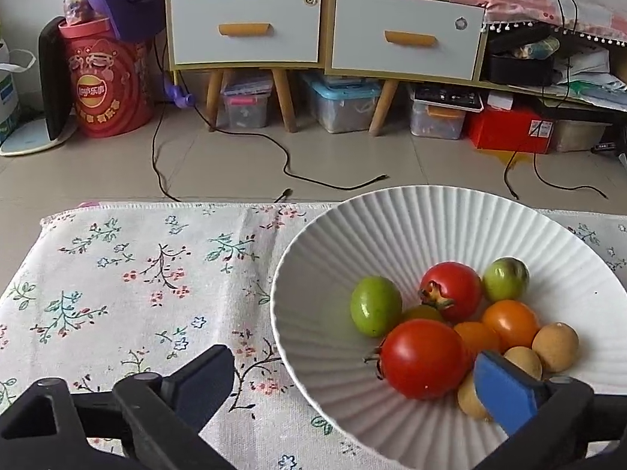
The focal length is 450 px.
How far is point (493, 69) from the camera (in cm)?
101.0
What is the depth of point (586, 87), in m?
1.005
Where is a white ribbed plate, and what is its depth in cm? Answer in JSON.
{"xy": [396, 231], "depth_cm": 28.6}
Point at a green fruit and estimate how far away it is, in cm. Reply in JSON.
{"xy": [375, 299], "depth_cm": 22.4}
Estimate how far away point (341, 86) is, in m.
1.102
